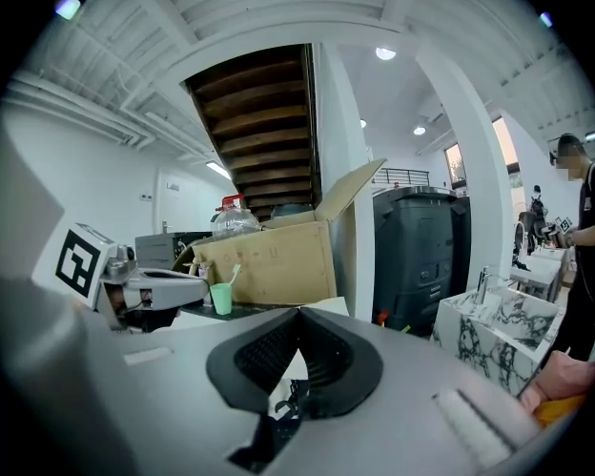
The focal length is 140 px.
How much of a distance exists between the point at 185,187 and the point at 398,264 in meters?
3.582

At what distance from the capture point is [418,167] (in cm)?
424.4

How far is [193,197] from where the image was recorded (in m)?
2.665

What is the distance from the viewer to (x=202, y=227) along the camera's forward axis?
2.933 metres

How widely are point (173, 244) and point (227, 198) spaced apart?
438mm

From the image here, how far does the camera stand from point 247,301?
19.97 inches

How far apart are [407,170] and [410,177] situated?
1.038 ft

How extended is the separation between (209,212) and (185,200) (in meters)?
0.689

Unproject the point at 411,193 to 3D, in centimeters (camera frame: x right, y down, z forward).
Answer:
(59.5, -23.4, 61.5)

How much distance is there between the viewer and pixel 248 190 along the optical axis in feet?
7.662

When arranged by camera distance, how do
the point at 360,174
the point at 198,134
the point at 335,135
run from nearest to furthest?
the point at 360,174 → the point at 335,135 → the point at 198,134

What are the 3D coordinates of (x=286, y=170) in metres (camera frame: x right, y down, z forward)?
(-0.165, -1.010, 2.022)

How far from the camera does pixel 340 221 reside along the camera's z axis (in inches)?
36.04

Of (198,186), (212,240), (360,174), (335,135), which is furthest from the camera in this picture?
(198,186)

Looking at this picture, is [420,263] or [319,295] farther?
[420,263]

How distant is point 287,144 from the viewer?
5.418 feet

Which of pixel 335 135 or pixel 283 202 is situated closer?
pixel 335 135

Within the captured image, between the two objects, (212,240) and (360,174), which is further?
(212,240)

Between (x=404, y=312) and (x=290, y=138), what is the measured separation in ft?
6.462

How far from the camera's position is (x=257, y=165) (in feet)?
6.199

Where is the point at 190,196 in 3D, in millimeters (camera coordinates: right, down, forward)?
(-2288, -890, 2598)

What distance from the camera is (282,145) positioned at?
167.0 centimetres

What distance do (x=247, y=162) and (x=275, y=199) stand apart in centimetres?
83.2
